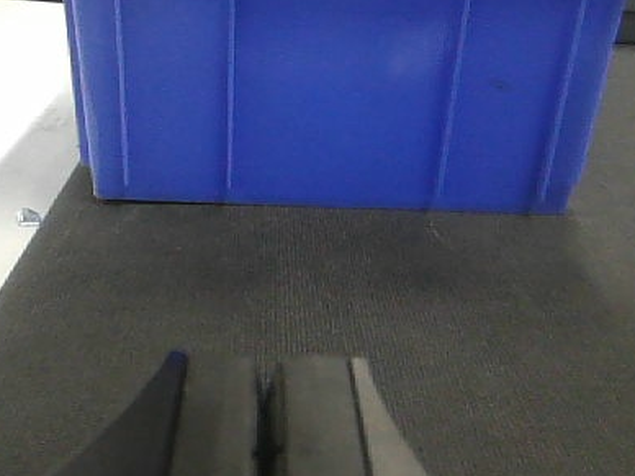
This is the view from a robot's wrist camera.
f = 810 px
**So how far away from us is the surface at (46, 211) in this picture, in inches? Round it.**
21 in.

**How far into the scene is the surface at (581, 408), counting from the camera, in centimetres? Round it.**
35 cm.

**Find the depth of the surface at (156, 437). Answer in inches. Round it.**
4 in.

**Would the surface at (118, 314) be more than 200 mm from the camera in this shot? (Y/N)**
Y.

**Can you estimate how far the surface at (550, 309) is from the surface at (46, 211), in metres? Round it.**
0.33 m.

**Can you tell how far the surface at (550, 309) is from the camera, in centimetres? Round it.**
43 cm.

